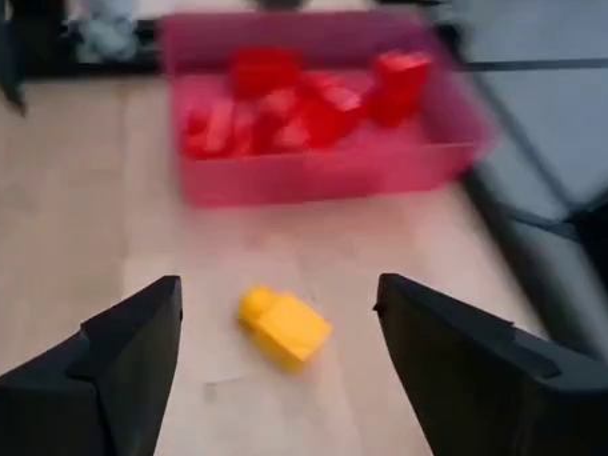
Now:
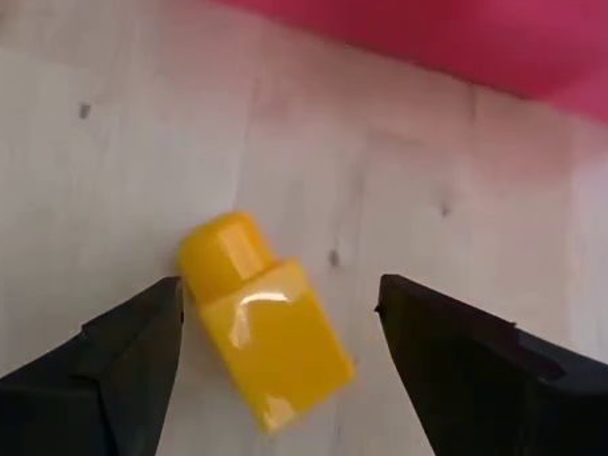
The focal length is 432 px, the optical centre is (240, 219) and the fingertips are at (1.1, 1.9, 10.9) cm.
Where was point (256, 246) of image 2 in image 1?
[267, 294]
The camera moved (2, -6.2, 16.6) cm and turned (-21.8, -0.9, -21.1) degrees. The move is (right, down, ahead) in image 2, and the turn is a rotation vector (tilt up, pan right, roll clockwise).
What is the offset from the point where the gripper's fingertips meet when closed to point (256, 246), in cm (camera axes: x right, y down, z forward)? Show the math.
In image 1: (267, 294)
Lens distortion: small
With the camera's turn undone = (267, 294) rotated by (21.8, 0.9, 21.1) degrees = (275, 137)
Shift in y = 137 - 246 = -109 px
Pixels from centre = 137 - 219 = -82 px
Depth = (focal length · move down - pixels from centre · move ahead) / shift = (432 · (-6.2) - (-82) · 16.6) / (-109) = (-2678.4 - (-1361.2)) / (-109) = -1317.2 / (-109) = 12.1 cm
Right of the camera = (x - centre x) · depth / focal length = (256 - 240) · 12.1 / 432 = 0.4 cm
Down from the camera = (y - centre y) · depth / focal length = (246 - 219) · 12.1 / 432 = 0.8 cm
From the fingertips = (right, down, depth) - fingertips = (0.4, 0.8, 12.1) - (1.1, 1.9, 10.9) = (-0.7, -1.1, 1.2) cm
Would the fingertips close on that exact spot? maybe
